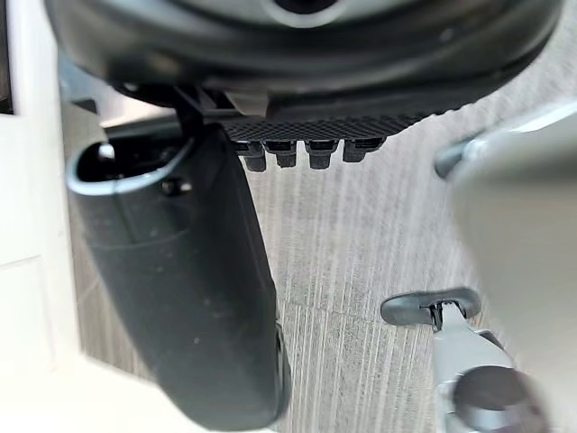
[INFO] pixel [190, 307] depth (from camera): 6.0 centimeters
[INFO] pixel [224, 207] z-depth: 6.0 centimeters
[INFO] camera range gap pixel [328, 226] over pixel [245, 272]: 58.1 centimeters
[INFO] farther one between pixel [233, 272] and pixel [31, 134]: Pixel [31, 134]
